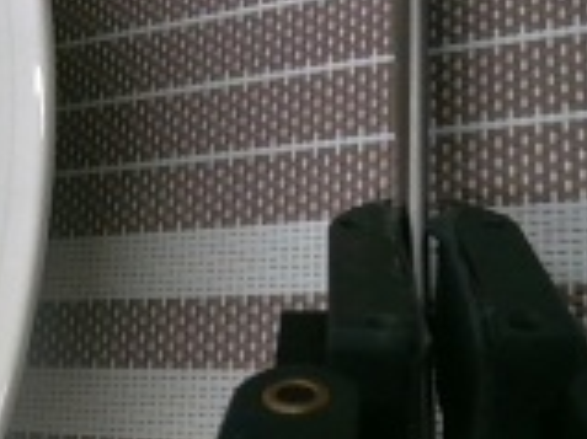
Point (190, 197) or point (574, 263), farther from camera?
point (190, 197)
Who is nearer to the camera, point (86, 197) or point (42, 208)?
point (42, 208)
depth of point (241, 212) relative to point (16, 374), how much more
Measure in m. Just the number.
0.031
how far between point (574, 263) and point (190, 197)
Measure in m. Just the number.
0.063
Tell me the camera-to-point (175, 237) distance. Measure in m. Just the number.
0.135
